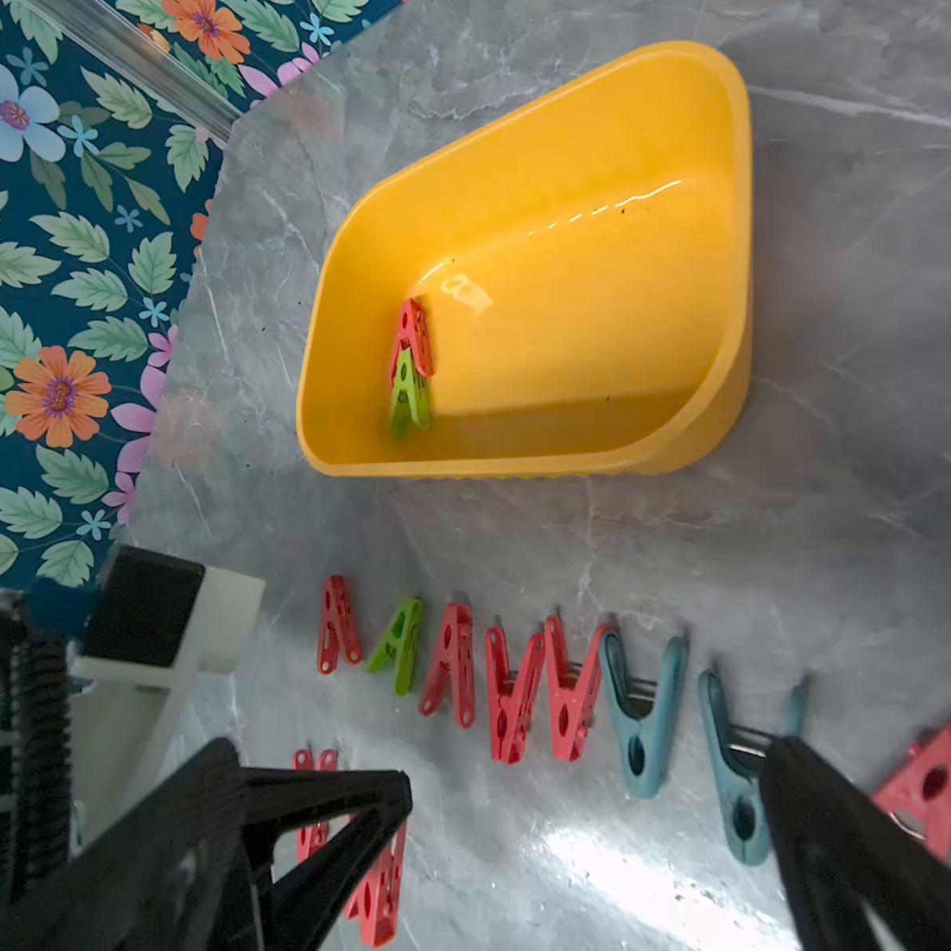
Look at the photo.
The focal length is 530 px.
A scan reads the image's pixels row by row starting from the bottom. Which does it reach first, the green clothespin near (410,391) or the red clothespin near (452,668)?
The red clothespin
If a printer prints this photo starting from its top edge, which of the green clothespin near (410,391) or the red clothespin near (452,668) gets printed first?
The green clothespin
